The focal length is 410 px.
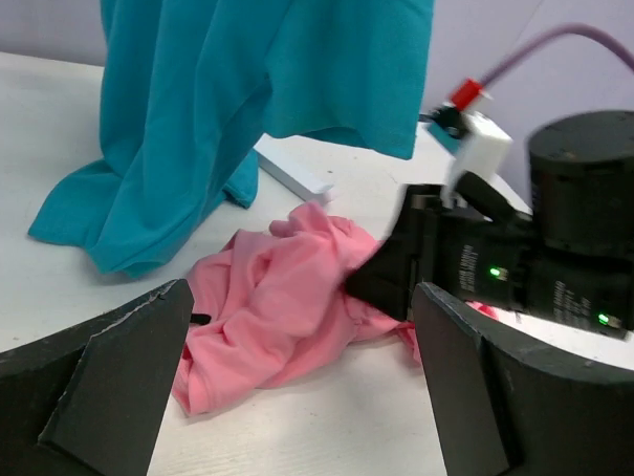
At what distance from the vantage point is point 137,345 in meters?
0.108

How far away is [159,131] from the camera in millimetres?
333

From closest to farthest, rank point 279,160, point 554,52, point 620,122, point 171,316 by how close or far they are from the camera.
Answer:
point 171,316
point 620,122
point 279,160
point 554,52

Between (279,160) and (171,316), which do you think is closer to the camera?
(171,316)

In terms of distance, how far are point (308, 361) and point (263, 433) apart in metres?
0.068

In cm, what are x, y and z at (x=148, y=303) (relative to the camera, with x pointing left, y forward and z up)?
(4.9, 11.7, -1.9)

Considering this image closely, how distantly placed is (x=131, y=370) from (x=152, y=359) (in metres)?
0.014

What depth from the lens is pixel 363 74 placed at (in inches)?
10.33

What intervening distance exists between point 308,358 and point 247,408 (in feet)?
0.211

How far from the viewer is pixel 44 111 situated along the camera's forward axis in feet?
1.599

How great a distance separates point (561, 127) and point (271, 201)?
0.354 m

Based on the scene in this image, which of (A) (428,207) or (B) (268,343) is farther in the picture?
(B) (268,343)

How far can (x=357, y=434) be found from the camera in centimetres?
34.3

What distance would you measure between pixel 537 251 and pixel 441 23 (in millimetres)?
665

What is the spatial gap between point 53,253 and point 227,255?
153 mm

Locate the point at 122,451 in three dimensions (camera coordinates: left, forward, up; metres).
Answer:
(0.048, 0.099, -0.053)

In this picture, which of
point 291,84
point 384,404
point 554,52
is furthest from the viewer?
point 554,52

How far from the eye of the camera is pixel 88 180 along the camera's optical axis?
0.412 meters

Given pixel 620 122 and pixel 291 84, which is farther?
pixel 291 84

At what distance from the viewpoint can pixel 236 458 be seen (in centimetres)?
29.9

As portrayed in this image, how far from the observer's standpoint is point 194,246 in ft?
1.387

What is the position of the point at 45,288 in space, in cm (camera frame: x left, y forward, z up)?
(22.6, 33.8, -4.2)

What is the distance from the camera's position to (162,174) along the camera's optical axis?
1.111 feet
